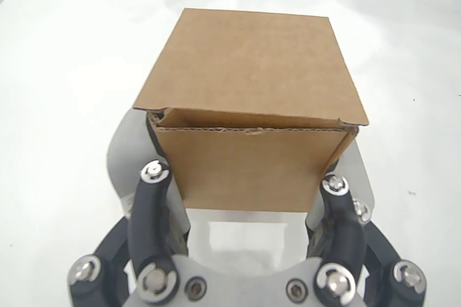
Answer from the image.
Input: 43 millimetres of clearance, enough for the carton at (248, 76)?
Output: no
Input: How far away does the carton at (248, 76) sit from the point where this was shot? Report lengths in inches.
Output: The camera is 3.9 inches from the carton at (248, 76).
